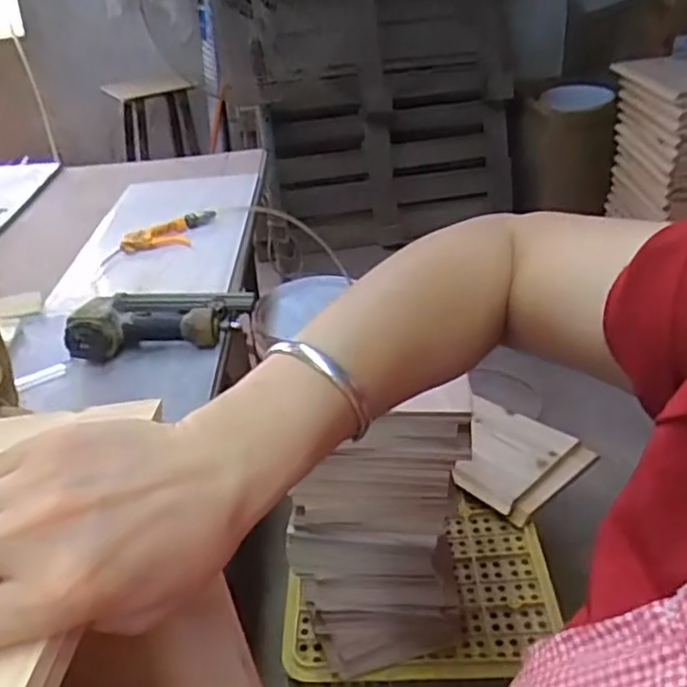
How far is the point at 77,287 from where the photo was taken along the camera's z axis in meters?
1.10

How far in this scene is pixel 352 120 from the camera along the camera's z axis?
8.294ft

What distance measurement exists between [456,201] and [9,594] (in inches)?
106.04

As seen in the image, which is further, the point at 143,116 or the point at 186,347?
the point at 143,116

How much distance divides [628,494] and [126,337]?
76.2cm

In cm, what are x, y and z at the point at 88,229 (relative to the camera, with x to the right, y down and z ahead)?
(-56.6, -25.3, 151.4)

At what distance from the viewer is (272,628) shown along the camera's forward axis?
125.3 cm

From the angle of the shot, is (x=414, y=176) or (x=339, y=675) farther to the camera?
(x=414, y=176)

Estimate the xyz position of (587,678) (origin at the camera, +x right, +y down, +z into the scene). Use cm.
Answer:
(8.8, 12.1, 24.7)

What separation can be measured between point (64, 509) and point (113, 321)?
26.71 inches

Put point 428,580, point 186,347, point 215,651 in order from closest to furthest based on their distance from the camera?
point 215,651 < point 428,580 < point 186,347

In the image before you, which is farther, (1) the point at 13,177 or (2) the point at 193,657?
(1) the point at 13,177

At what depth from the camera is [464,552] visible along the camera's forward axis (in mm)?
1091

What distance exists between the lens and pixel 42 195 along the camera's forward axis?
4.902 feet

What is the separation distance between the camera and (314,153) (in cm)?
262.1

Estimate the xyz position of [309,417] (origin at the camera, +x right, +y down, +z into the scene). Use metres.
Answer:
(-0.016, 0.035, 0.317)

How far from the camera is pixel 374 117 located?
101.90 inches

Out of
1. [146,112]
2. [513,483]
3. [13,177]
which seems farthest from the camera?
[146,112]

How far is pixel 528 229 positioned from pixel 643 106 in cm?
181.9

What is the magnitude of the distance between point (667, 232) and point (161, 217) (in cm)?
133.5

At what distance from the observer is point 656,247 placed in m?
0.30

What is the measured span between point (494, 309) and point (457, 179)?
2502 mm

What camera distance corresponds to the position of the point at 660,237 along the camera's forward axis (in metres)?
0.30
